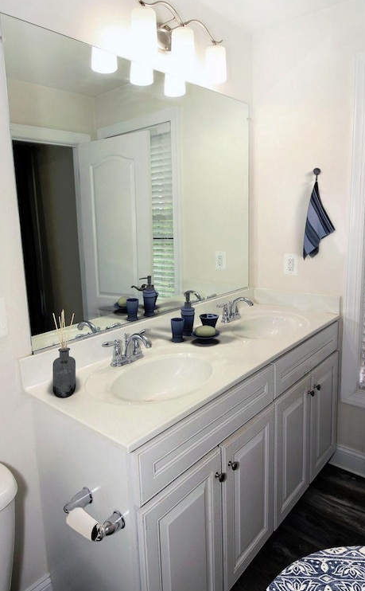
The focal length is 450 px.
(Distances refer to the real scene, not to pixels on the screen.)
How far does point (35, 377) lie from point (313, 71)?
192 cm

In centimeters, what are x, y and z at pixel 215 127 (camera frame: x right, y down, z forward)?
(16, -81, 227)

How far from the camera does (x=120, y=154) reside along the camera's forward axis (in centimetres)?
178

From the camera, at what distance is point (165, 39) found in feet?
6.19

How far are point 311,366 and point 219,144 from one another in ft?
3.87

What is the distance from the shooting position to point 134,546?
1.11 metres

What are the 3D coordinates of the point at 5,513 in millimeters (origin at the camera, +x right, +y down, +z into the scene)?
(-475, 582, 1128)

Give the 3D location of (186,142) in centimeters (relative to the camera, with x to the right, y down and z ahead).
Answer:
(2, -69, 211)

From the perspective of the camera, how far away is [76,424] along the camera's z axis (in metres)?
1.19

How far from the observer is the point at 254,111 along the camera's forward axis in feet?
8.20

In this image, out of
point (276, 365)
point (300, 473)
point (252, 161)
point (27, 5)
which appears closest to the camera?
point (27, 5)

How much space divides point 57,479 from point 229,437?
0.57 meters

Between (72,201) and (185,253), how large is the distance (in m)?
0.69

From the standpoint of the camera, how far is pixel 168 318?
200 centimetres

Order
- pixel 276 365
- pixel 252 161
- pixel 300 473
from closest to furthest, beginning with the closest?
1. pixel 276 365
2. pixel 300 473
3. pixel 252 161

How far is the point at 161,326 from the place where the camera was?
196 centimetres

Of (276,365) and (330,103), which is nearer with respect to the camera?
(276,365)

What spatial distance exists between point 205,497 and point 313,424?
3.08 ft

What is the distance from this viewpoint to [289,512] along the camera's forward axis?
197 cm

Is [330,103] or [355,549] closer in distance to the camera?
[355,549]

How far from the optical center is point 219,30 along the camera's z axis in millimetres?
2232

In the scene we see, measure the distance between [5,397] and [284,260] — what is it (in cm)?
165

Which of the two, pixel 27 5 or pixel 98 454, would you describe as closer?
pixel 98 454
